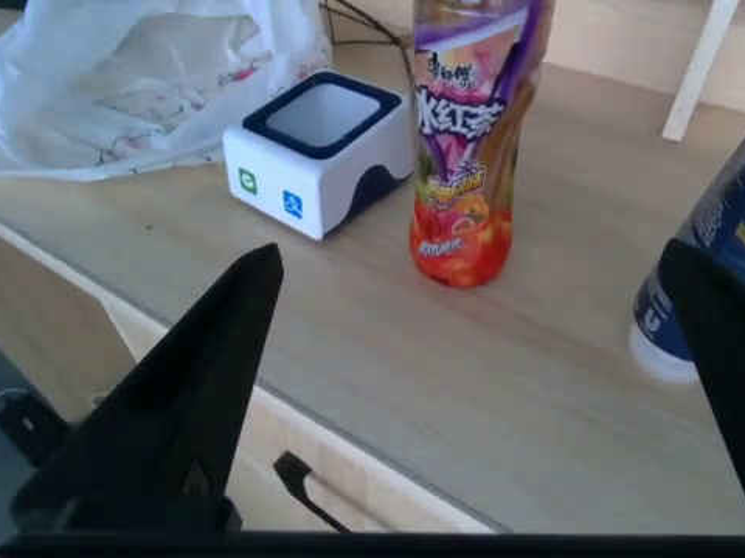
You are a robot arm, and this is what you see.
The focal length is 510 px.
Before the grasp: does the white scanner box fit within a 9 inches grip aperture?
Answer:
yes
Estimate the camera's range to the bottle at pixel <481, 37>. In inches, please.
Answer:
8.4 inches
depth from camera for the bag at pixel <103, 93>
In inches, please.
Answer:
19.8 inches
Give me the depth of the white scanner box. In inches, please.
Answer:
13.1 inches
